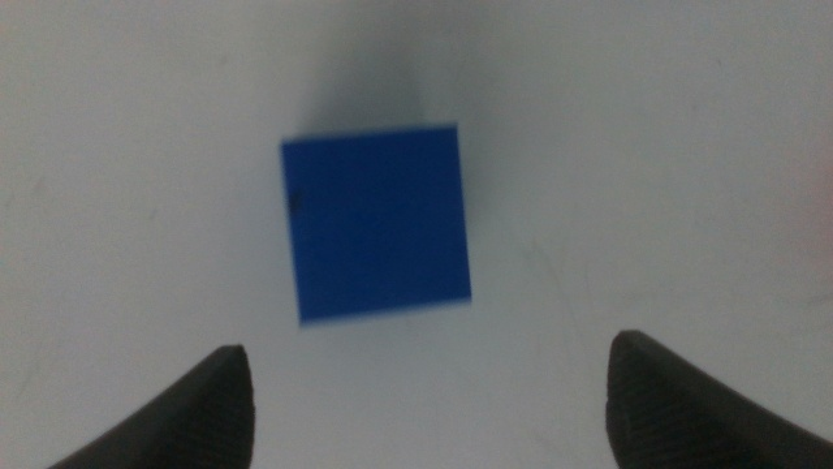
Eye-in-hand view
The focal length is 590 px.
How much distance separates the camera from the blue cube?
16.3 cm

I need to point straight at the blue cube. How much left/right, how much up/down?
left: 1.6 cm, up: 2.3 cm

